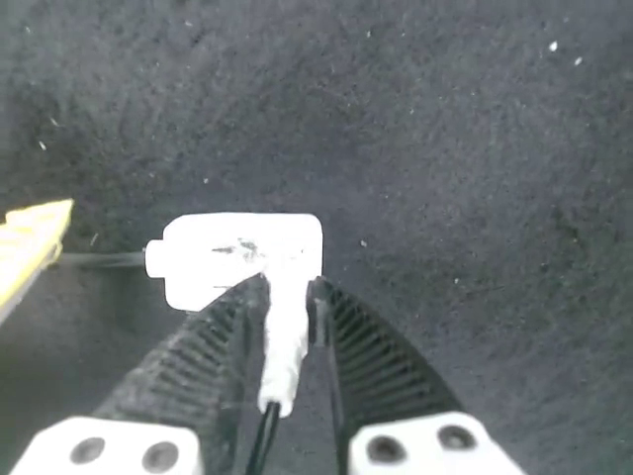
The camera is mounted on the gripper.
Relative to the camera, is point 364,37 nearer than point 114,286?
Yes
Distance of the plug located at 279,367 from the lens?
Roughly 4.6in
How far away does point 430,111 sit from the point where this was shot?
Roughly 4.8in
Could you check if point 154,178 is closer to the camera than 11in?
Yes
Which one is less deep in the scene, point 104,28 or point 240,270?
Point 104,28
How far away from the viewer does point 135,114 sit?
Roughly 4.8in
